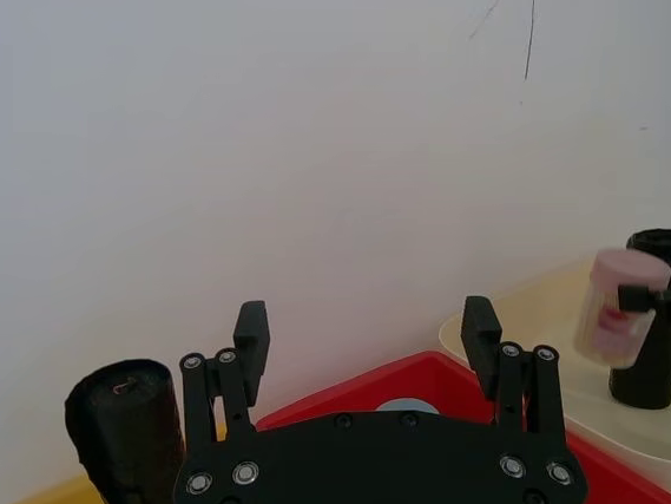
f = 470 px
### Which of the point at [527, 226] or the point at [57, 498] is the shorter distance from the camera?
the point at [57, 498]

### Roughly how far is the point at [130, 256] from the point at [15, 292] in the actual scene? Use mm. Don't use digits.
sixty-eight millimetres

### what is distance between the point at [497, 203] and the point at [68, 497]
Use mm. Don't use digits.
four hundred thirty-seven millimetres

